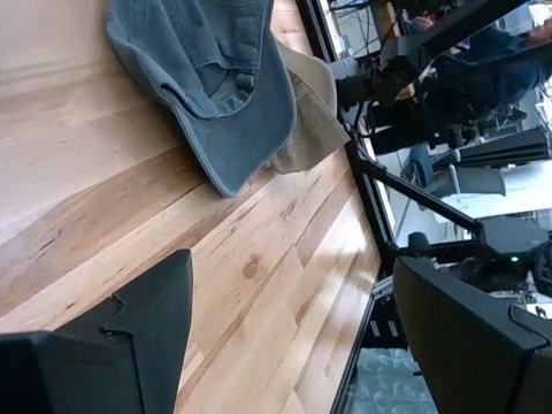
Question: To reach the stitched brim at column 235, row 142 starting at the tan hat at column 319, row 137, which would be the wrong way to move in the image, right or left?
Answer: right

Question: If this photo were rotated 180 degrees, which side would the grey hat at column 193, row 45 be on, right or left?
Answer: right

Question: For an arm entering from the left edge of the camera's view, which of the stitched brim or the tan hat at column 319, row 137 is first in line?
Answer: the stitched brim

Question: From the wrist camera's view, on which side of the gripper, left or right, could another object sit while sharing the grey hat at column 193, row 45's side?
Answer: left

